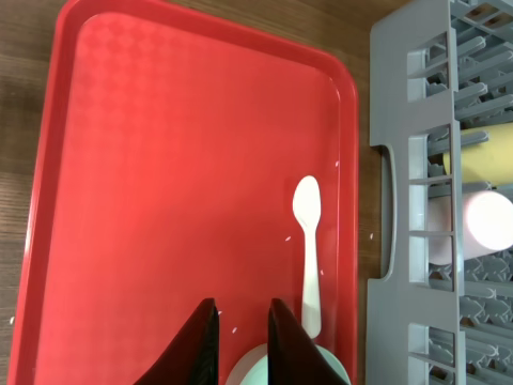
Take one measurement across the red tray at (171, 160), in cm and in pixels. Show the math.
Real span ≈ 29.9 cm
Opposite edges: (33, 192), (357, 192)
Apparent span = 357 − 33 = 324 px
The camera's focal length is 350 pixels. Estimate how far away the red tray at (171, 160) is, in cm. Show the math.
Distance from the camera = focal length × real span ÷ apparent span = 350 × 29.9 ÷ 324 = 32.3 cm
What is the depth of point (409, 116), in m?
0.362
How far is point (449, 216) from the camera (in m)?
0.325
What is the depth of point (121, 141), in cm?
29.5
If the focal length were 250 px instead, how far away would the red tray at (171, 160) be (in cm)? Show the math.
Distance from the camera = focal length × real span ÷ apparent span = 250 × 29.9 ÷ 324 = 23.1 cm
